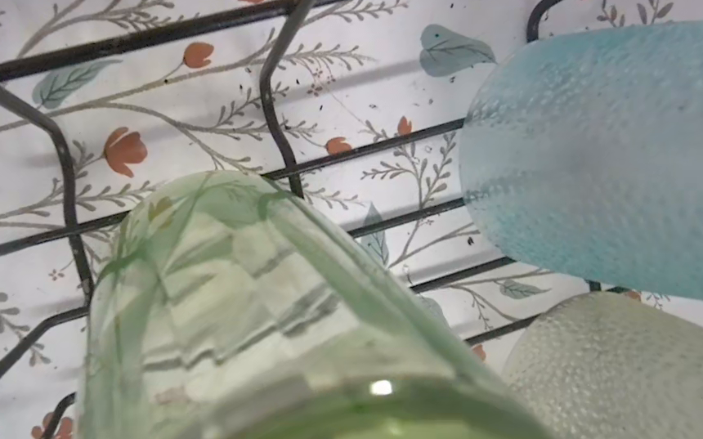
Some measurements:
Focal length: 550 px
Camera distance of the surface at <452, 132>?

22.9 centimetres

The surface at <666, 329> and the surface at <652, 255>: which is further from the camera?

the surface at <666, 329>

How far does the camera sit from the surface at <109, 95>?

18.4 centimetres

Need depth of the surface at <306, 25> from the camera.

20.4 centimetres

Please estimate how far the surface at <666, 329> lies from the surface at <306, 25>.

15.6 centimetres

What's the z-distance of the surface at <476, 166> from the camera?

20.3 centimetres

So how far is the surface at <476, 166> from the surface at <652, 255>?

6.8 centimetres

